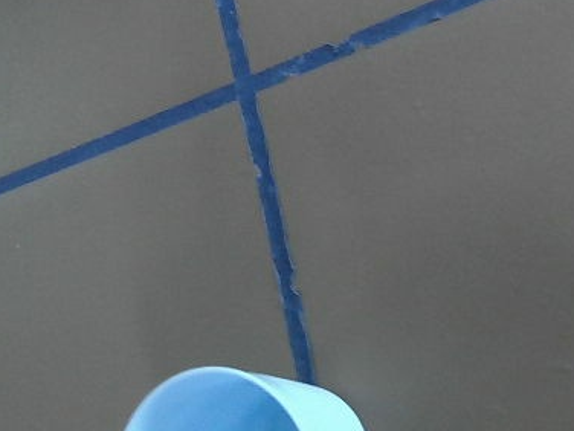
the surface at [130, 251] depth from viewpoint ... 36.6 centimetres
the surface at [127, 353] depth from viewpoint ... 35.7 centimetres
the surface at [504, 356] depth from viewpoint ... 28.3 centimetres
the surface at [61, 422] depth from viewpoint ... 36.6 centimetres
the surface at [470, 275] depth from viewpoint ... 29.4 centimetres
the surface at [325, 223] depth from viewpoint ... 32.5 centimetres
